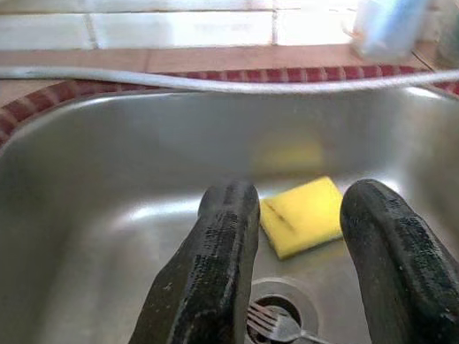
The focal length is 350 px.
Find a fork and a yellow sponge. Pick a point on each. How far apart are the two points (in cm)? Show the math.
Fork: at (271, 324), depth ≈ 31.9 cm
Yellow sponge: at (301, 217), depth ≈ 37.5 cm
Difference in the image plane ≈ 9.6 cm
Depth difference = 37.5 - 31.9 = 5.6 cm
Total distance = √(difference in the image plane² + depth difference²) = √(9.6² + 5.6²) = 11.1 cm
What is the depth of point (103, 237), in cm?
35.2
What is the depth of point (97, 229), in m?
0.348
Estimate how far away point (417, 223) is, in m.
0.075
